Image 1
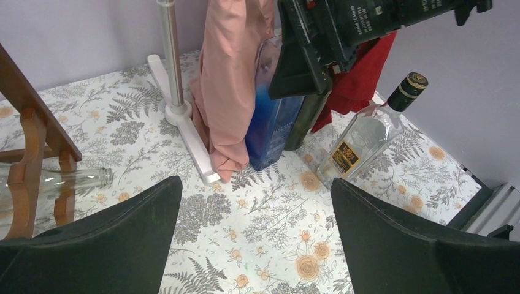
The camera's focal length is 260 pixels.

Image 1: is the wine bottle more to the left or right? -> right
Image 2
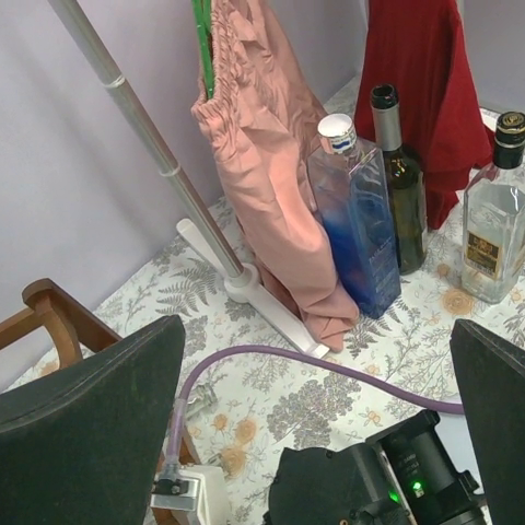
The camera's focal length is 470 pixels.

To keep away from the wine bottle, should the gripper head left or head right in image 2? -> left
